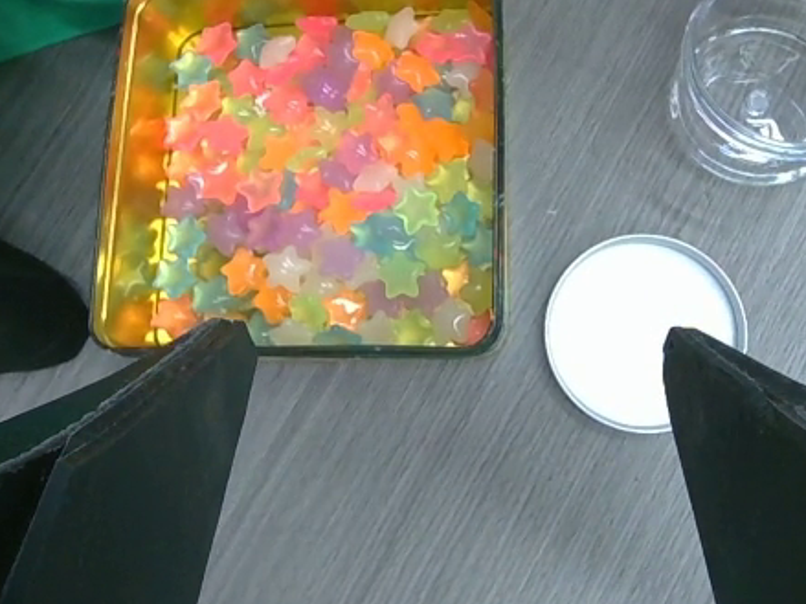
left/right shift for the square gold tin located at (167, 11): 13.9 cm left
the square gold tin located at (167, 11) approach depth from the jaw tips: 22.6 cm
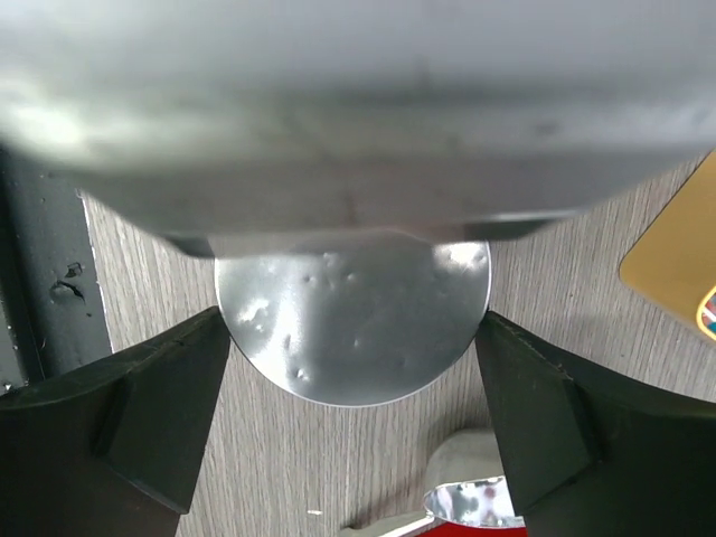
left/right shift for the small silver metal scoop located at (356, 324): 0.2 cm right
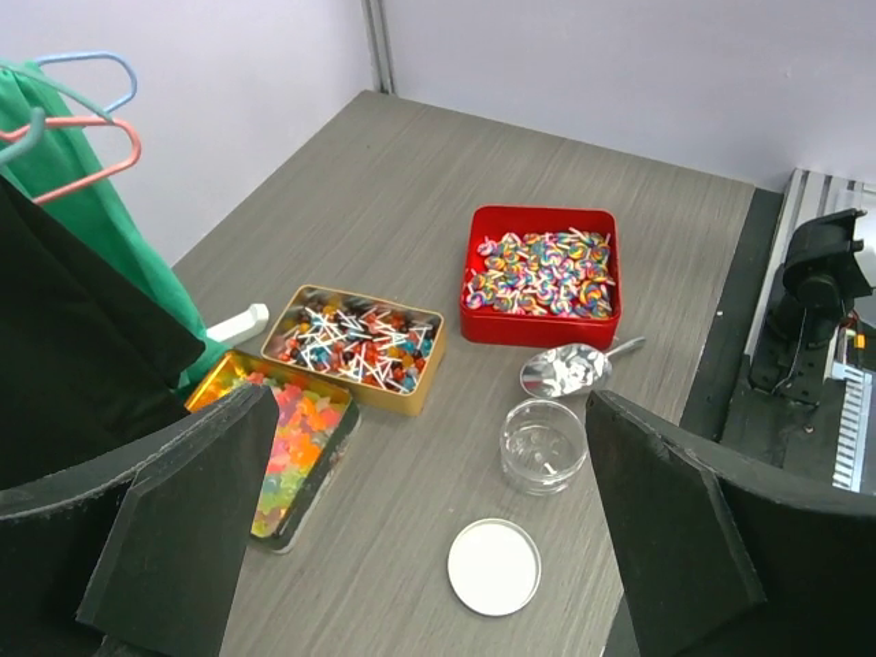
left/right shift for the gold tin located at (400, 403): 3.7 cm left
